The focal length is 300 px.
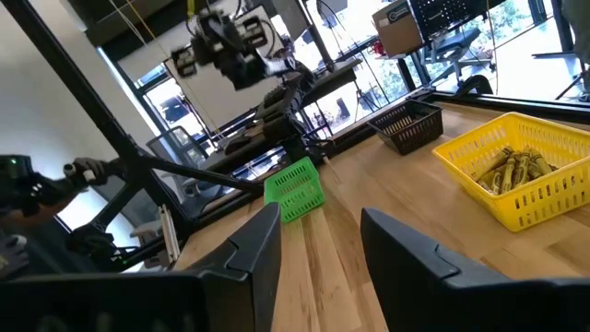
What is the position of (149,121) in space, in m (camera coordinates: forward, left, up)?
(3.526, 1.793, 0.537)

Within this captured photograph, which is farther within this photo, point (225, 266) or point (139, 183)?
point (139, 183)

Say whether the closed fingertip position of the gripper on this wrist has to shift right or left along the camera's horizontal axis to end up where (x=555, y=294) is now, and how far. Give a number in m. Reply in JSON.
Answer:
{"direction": "right", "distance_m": 0.021}

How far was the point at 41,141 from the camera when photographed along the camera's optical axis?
2.619 metres

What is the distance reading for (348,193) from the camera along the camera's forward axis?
55.7 cm

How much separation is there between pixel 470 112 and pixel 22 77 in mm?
3586

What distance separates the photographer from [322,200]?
565 millimetres

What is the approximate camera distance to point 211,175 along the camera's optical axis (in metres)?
0.762

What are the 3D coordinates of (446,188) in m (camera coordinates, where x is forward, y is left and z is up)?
(0.417, -0.204, -0.031)

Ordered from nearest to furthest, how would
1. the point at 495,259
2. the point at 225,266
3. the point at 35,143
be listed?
the point at 225,266 → the point at 495,259 → the point at 35,143

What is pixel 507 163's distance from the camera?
0.369m

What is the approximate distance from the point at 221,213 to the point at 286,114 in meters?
0.312

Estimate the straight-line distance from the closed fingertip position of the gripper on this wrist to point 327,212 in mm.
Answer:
426

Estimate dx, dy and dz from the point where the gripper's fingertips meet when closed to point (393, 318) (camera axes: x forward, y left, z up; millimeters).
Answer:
(-29, -14, -23)

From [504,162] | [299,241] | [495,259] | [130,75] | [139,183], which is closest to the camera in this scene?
[495,259]

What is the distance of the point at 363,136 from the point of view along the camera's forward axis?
767 mm

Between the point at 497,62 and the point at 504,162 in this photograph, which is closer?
the point at 504,162

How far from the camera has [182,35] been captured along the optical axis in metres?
3.457

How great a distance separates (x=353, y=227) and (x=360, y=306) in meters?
0.148

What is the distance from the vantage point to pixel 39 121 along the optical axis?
2.663 meters

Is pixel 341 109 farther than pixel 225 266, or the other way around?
pixel 341 109

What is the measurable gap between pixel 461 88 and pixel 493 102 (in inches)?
4.08

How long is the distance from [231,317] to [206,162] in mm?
1318

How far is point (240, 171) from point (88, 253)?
56.0cm

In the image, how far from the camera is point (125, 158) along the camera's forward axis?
0.726 metres

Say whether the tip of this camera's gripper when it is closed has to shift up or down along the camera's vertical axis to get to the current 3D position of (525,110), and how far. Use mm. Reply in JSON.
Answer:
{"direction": "up", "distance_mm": 110}

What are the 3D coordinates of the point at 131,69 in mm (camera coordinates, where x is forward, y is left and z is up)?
(3509, 2008, 1147)
